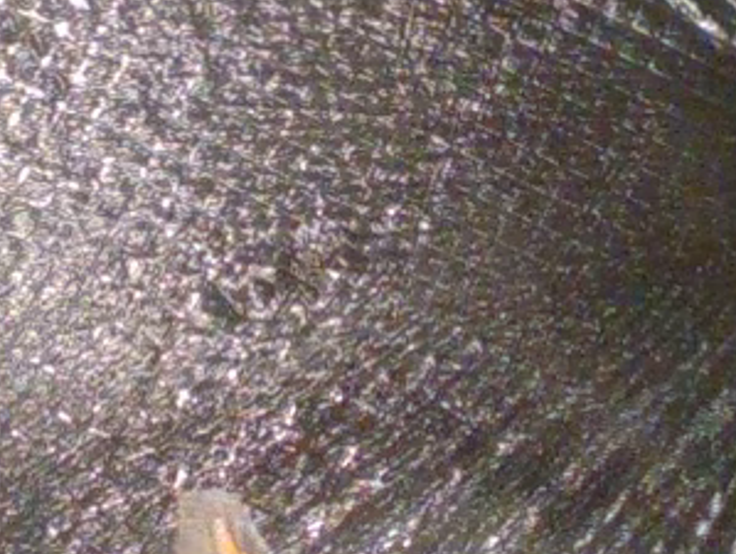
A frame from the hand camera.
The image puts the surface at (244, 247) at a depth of 387 millimetres.
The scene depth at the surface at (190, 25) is 396 millimetres.
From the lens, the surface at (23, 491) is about 363 millimetres away.
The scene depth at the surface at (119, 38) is 392 millimetres.
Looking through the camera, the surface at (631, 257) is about 403 millimetres away.
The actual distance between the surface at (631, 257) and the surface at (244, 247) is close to 103 millimetres.
